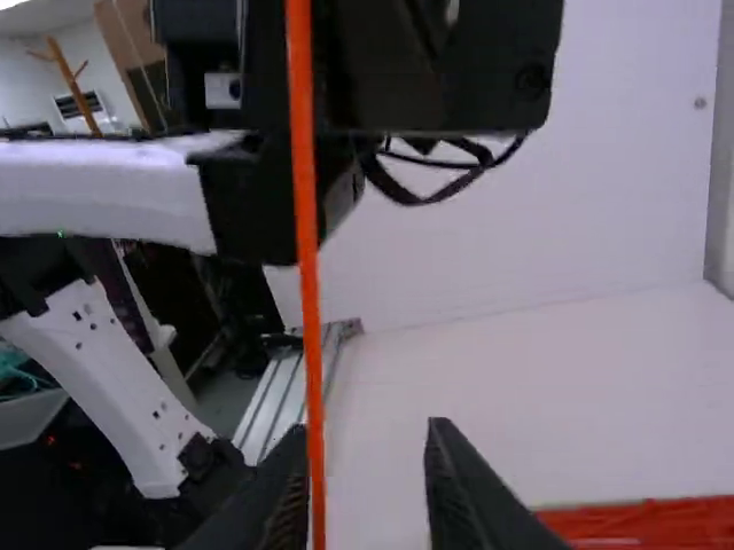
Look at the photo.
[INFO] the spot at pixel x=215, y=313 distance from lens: 2.178m
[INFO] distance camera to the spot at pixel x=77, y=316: 0.348m
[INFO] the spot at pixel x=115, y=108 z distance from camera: 4.073m
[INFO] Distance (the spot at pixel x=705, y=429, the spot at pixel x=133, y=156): 0.646m
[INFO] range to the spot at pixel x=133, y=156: 0.232m
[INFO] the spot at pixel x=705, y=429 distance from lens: 0.527m
